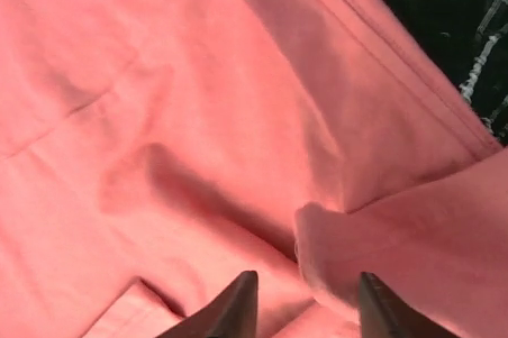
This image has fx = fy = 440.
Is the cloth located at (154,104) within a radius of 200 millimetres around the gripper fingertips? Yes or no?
yes
